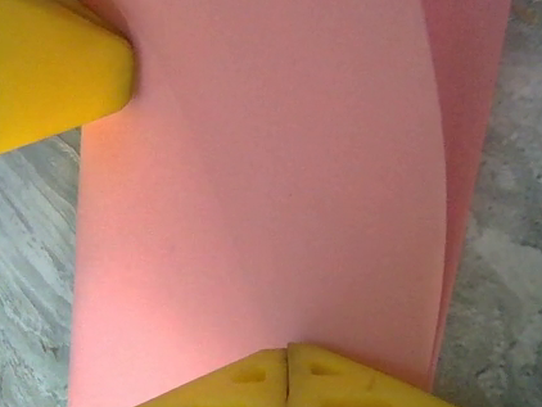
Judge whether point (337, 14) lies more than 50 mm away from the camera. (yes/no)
Yes
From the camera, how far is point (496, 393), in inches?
3 in
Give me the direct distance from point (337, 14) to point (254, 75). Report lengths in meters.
0.02 m
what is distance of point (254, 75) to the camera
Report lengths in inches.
3 in
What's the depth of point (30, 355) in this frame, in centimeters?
18 cm
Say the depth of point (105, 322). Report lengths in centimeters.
14 cm
